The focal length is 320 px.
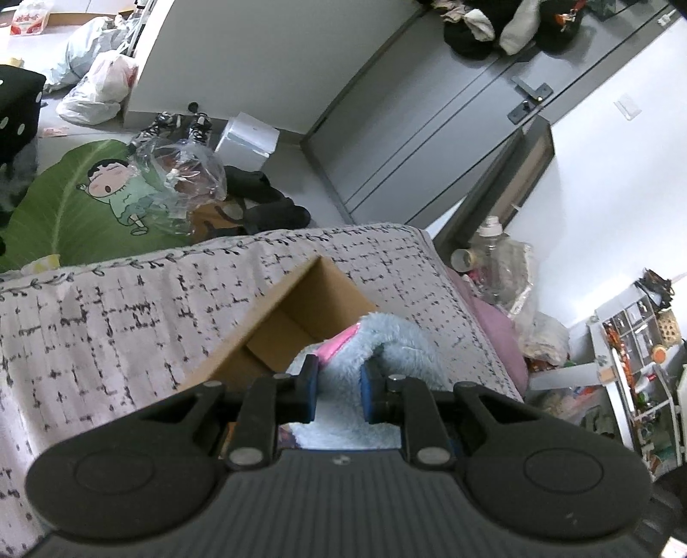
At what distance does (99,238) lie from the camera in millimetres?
657

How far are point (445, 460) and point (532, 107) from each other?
3.981 ft

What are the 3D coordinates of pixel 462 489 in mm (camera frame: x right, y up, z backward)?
(23, -38, -48)

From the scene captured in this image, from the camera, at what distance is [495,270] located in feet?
2.611

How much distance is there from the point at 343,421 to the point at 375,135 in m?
1.360

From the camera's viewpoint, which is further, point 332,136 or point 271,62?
point 332,136

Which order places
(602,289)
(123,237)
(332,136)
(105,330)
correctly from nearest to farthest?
1. (105,330)
2. (123,237)
3. (602,289)
4. (332,136)

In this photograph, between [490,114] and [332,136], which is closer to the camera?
[490,114]

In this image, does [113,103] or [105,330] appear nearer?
[105,330]

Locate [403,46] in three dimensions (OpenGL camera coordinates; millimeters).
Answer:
(278, 1054, -1089)

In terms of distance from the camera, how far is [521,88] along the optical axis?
831 mm

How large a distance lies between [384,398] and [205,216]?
94.1 centimetres

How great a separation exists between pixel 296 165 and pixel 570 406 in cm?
148.6

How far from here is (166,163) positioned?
2.673 ft

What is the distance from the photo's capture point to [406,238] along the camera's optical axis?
2.009 feet

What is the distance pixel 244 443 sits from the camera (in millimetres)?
63

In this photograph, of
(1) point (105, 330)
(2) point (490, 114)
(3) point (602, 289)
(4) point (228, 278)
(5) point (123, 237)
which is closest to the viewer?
(1) point (105, 330)

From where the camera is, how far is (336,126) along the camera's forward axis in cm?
139.6

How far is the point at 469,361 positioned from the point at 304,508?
1.792 ft

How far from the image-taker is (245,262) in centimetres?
35.0

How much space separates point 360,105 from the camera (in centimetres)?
129.2

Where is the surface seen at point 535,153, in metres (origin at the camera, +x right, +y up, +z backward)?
(0.550, 0.375, -0.724)

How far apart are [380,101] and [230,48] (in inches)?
26.67
